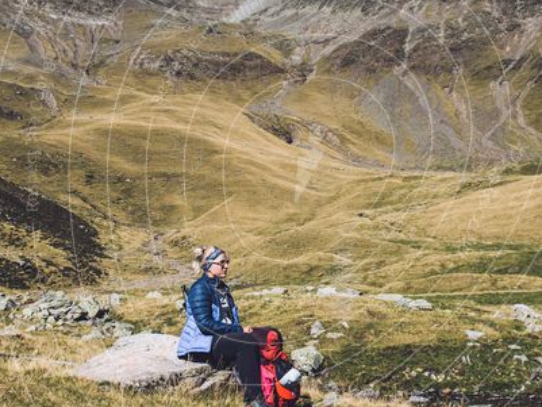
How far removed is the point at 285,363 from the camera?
14.8m

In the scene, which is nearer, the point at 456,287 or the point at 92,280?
the point at 456,287

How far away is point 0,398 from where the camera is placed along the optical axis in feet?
41.0

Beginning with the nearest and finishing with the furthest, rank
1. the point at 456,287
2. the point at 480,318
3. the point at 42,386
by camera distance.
the point at 42,386 < the point at 480,318 < the point at 456,287

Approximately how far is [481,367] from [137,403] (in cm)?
2053

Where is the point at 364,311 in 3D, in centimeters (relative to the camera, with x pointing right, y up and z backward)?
(553, -639, -3594)

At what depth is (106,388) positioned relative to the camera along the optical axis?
14395 millimetres

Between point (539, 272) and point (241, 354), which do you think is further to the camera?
point (539, 272)

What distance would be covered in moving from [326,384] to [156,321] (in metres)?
16.2

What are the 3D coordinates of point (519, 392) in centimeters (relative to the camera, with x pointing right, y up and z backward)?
(1088, -827, -2622)

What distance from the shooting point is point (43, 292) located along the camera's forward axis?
52.4 metres

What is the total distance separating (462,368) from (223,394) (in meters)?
17.9

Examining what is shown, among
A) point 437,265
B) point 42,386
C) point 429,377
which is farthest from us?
point 437,265

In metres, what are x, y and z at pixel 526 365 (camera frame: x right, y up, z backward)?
(12.16, -7.72, -28.52)

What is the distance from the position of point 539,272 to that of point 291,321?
36.6 m

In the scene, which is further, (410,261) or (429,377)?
(410,261)

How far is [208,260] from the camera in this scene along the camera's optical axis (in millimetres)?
14599

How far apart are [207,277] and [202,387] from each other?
2.65 meters

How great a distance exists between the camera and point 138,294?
6882 cm

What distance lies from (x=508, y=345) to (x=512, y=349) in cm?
50

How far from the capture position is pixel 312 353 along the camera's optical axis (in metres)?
30.3

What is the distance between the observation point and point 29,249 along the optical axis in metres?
78.9

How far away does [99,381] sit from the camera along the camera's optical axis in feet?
48.2
